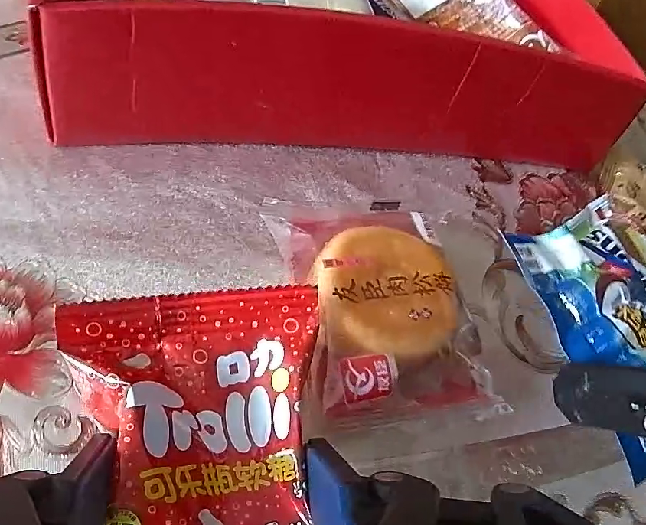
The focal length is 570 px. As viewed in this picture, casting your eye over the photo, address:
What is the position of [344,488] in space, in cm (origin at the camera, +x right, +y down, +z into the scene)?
(0.5, 4.5, 11.0)

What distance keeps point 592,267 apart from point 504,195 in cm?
9.0

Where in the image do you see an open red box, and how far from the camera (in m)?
[293, 70], 0.211 m

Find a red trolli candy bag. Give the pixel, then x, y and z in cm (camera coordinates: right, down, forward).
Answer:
(207, 437), at (-2.8, 4.4, 13.7)

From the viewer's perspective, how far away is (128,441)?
131mm

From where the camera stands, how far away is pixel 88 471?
0.109 m

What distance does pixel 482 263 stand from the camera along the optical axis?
24.3cm

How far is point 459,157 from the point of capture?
0.908 feet

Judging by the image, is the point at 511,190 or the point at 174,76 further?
the point at 511,190

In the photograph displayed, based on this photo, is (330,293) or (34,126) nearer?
(330,293)

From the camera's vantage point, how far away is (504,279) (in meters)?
0.242

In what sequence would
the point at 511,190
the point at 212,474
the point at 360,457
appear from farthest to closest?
the point at 511,190 → the point at 360,457 → the point at 212,474

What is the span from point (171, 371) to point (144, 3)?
12.3 cm

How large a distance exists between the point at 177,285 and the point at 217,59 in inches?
3.32

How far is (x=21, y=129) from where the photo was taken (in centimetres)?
21.7

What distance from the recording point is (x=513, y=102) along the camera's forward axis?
248mm

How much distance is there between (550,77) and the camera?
0.236 metres

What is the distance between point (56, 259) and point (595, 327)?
18.4cm

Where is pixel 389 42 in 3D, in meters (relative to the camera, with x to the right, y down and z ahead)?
(0.028, -0.084, 0.208)
